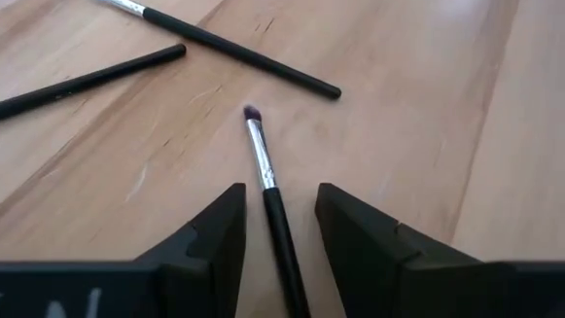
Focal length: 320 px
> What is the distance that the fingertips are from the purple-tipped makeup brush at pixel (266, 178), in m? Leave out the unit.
0.010
